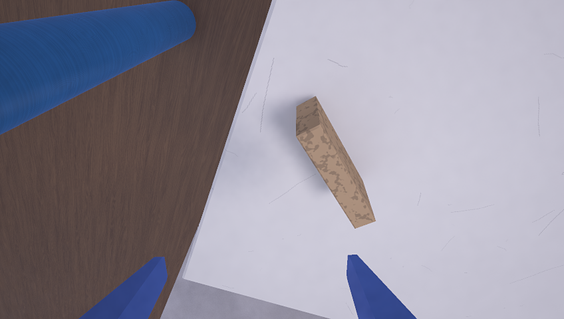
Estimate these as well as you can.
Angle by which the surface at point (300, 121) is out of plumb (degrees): 0°
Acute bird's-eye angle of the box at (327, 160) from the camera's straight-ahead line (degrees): 36°
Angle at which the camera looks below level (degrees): 58°
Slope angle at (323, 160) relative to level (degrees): 0°
